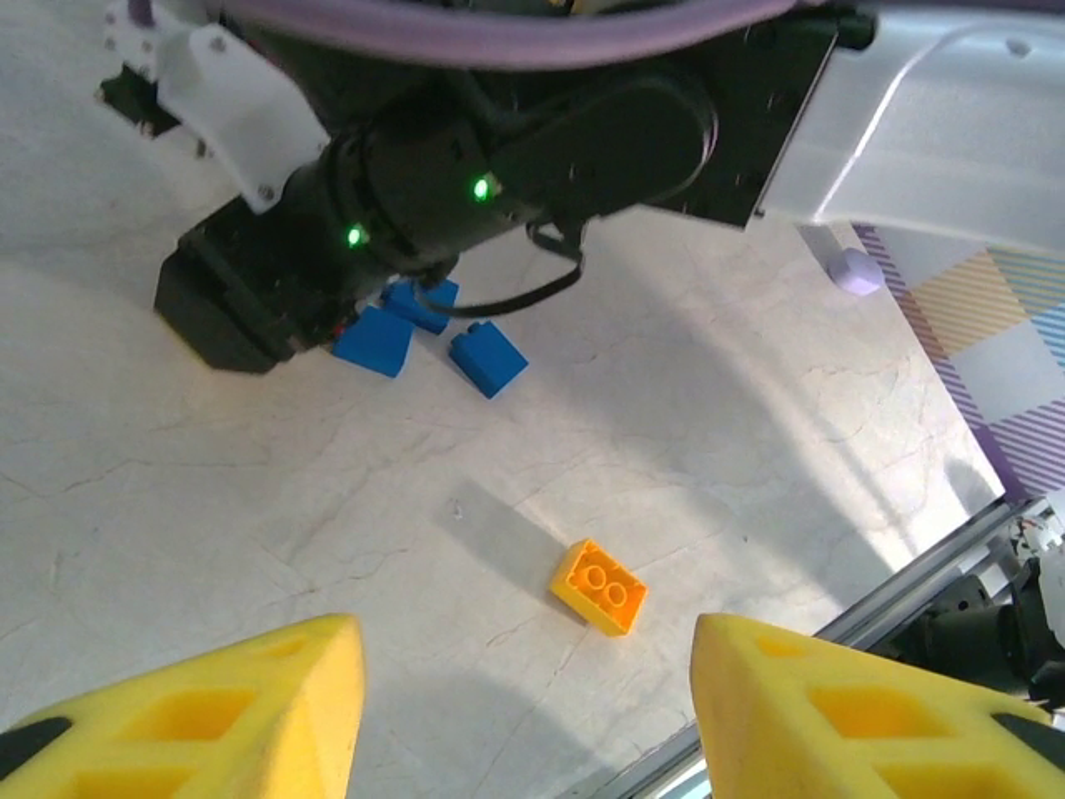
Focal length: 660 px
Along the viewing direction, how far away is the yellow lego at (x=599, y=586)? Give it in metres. 0.365
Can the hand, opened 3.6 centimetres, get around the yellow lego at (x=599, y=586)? nope
